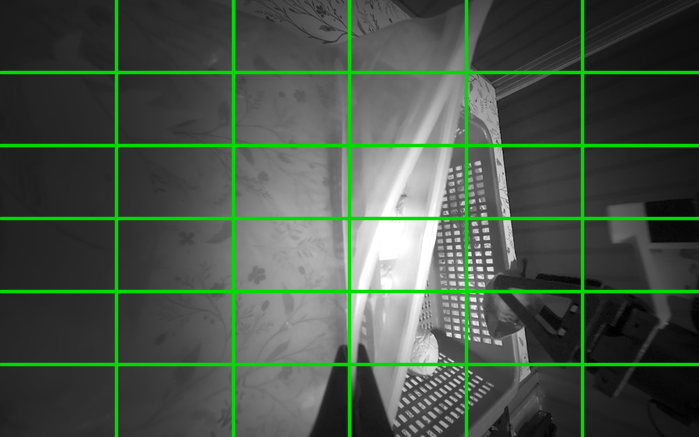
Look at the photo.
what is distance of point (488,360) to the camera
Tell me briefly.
349 millimetres, roughly.
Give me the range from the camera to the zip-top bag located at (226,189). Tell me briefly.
Roughly 234 millimetres from the viewpoint.
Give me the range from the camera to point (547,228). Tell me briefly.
Depth: 633 millimetres.
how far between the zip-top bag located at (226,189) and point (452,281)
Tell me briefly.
Somewhere around 345 millimetres.
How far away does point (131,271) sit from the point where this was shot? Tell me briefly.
It's 186 millimetres away.
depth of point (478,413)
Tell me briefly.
273 millimetres, roughly.
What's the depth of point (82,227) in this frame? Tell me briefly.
Roughly 174 millimetres.
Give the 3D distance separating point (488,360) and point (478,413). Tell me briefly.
Estimated: 94 millimetres.
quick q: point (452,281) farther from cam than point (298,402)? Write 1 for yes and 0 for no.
1
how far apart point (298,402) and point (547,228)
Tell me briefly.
It's about 698 millimetres.
